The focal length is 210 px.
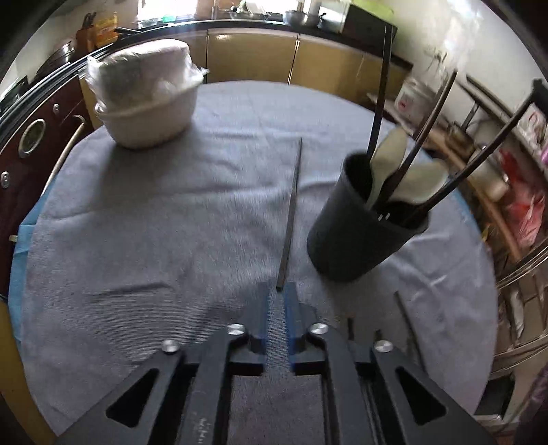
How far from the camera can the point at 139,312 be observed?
0.155 metres

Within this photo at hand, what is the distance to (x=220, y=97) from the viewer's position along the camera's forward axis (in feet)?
1.230

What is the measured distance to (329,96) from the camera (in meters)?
0.466

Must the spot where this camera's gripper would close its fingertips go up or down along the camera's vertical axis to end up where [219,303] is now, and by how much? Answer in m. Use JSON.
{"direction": "down", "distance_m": 0.026}

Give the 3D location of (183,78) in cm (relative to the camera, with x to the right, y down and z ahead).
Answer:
(-12.6, -21.9, 21.5)

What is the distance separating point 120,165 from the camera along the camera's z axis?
0.783 ft

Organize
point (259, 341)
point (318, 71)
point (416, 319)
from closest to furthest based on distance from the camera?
point (259, 341), point (416, 319), point (318, 71)

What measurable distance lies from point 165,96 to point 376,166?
0.256m

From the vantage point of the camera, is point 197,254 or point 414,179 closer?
point 414,179

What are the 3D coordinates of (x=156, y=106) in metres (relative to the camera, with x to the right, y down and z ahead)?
(-0.147, -0.161, 0.196)

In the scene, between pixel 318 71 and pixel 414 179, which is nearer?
pixel 414 179

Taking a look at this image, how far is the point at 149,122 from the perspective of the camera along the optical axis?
216 millimetres

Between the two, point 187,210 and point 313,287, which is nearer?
point 313,287

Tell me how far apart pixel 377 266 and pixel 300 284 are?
9.7cm

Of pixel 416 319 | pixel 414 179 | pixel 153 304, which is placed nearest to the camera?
pixel 414 179

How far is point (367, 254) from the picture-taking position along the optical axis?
152 millimetres

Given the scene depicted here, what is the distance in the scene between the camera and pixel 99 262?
168mm

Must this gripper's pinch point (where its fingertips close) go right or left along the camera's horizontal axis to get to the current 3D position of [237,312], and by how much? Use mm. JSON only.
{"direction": "left", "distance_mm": 31}

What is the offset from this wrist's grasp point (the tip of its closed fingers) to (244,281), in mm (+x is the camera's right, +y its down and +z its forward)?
(-27, 8, 59)

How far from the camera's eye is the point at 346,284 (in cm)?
20.2

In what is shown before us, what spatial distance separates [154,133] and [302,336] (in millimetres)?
307

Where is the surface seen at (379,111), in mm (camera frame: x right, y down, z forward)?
(83, -97, 128)

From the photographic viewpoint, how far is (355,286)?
0.665 feet

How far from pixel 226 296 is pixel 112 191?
20.9 centimetres

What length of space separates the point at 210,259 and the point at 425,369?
0.273 metres

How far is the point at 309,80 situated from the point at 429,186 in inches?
43.40

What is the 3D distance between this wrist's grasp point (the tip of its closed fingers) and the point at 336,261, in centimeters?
7.1
